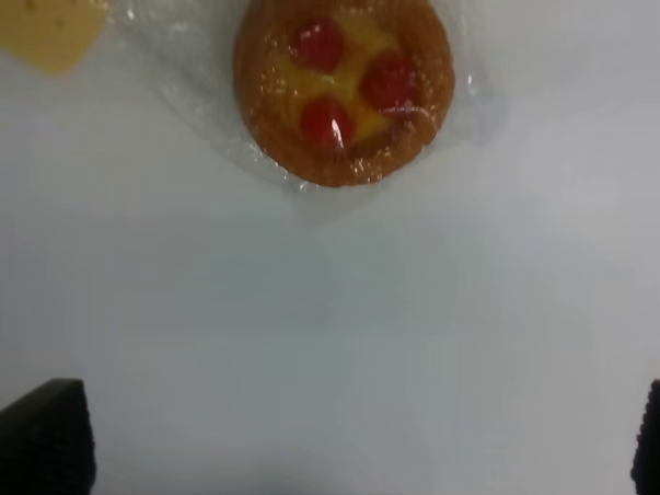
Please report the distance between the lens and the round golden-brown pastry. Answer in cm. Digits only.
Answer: 21.4
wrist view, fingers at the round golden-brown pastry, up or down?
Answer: up
